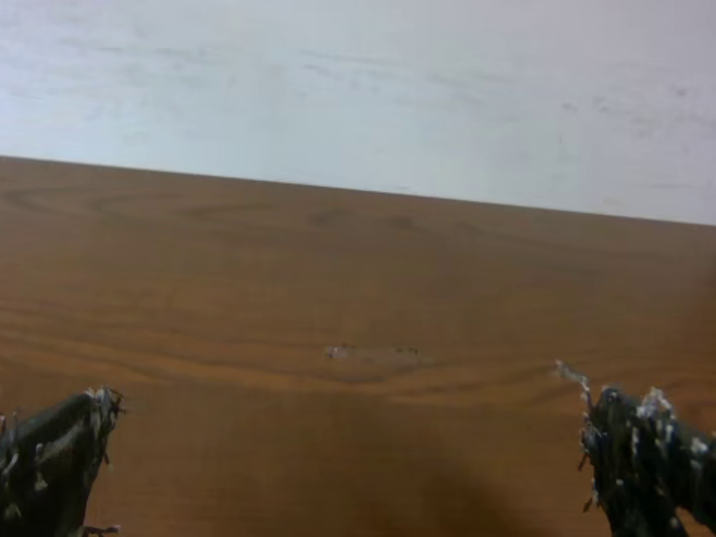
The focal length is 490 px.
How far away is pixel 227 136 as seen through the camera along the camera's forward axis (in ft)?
1.876

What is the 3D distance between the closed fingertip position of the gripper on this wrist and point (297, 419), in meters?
0.217

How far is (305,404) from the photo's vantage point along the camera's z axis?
31.1 centimetres

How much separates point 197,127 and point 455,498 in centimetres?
48.3

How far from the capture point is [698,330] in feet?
1.462

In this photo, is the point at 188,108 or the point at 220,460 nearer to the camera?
the point at 220,460

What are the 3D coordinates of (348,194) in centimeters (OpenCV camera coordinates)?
(-1.3, -9.2, 60.2)

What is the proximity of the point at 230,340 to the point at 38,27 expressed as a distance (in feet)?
1.414

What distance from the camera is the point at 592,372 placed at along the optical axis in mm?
377

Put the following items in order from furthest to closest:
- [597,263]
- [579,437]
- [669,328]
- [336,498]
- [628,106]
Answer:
[628,106], [597,263], [669,328], [579,437], [336,498]

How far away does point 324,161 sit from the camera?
592 millimetres

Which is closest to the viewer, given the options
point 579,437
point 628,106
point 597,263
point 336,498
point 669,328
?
point 336,498

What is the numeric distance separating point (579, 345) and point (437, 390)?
144 millimetres

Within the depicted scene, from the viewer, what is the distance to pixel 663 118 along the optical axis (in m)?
0.583

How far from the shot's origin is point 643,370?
0.388 meters

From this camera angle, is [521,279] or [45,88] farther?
[45,88]

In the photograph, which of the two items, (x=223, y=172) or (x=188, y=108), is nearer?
(x=188, y=108)

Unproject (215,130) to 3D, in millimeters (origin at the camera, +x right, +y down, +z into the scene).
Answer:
(-170, -164, 567)

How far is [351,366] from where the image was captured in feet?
1.139

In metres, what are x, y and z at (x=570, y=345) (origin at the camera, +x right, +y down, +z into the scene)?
(0.173, 0.063, 0.403)

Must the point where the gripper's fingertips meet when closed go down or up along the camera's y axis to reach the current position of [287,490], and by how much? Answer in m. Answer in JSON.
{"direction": "down", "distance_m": 0.085}

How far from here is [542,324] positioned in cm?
42.2

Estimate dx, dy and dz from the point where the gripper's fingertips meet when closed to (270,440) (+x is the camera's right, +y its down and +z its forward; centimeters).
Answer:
(-4.7, 6.8, 19.0)

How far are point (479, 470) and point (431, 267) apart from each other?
0.226 meters

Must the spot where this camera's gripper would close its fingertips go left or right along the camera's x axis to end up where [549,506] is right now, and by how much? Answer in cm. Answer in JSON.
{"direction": "right", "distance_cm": 11.1}

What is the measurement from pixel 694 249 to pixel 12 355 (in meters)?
0.695

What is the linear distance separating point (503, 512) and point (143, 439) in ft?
0.674
